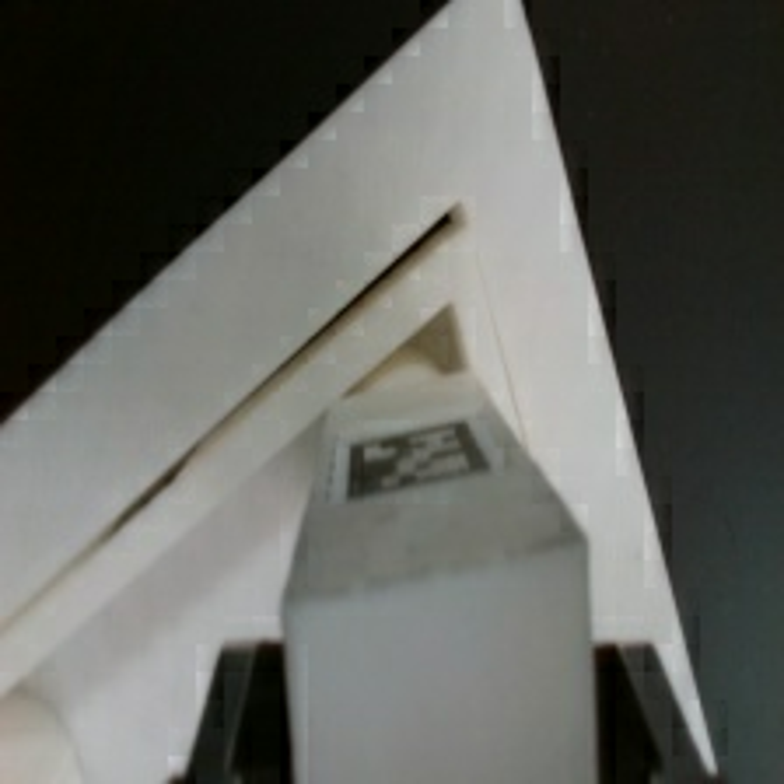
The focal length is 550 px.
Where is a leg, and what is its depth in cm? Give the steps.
Position in the image: (428, 579)
Edges: (288, 579), (586, 579)
Span in the image = 586 − 288 = 298 px
Actual span ≈ 3.2 cm
Depth = focal length × actual span ÷ span in the image = 550 × 3.2 ÷ 298 = 5.9 cm
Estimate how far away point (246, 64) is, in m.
0.13
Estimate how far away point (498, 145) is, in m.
0.11
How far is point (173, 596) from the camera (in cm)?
14.4
